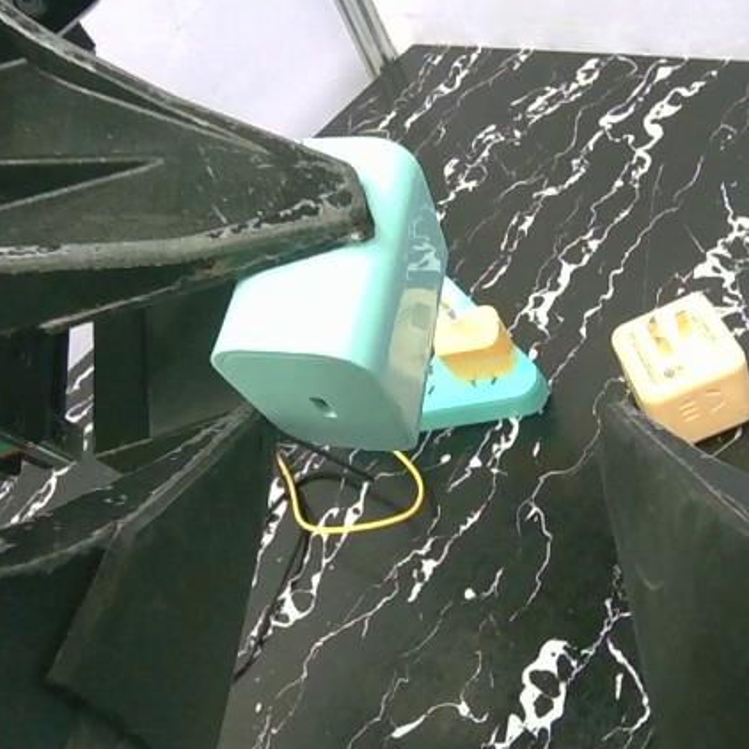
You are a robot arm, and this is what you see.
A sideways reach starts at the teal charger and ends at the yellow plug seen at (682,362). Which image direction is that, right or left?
right
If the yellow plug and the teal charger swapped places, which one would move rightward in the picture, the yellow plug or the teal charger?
the teal charger
